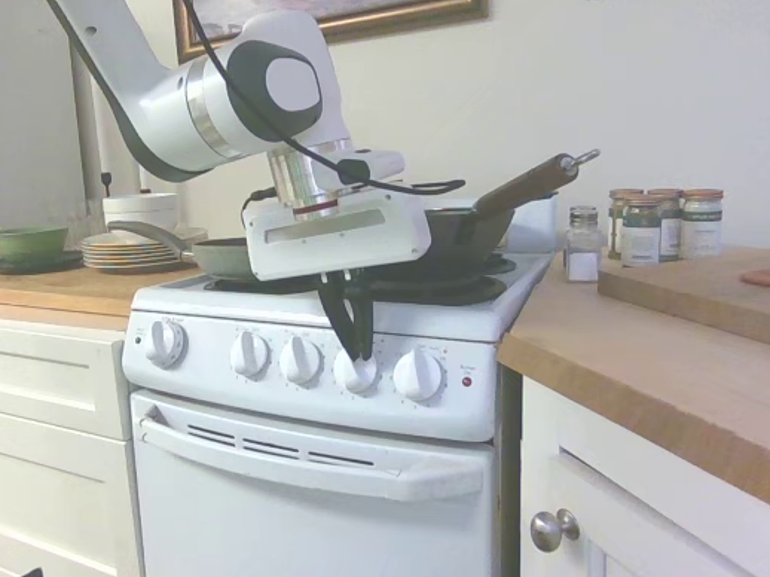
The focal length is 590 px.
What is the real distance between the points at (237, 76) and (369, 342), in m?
0.303
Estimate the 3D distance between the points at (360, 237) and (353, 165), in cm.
7.1
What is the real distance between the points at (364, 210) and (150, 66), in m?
0.237
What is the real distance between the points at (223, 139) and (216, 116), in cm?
2.1
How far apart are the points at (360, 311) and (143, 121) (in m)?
0.274
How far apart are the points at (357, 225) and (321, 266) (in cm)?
6.2
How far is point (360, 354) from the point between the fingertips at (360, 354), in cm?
1.3
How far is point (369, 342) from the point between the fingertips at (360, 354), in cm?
1.6
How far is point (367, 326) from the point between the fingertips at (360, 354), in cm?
3.3
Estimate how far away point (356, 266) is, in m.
0.587
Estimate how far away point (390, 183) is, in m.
0.543
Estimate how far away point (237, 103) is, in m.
0.464
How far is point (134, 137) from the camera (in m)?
0.531
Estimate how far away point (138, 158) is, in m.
0.541
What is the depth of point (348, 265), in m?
0.584
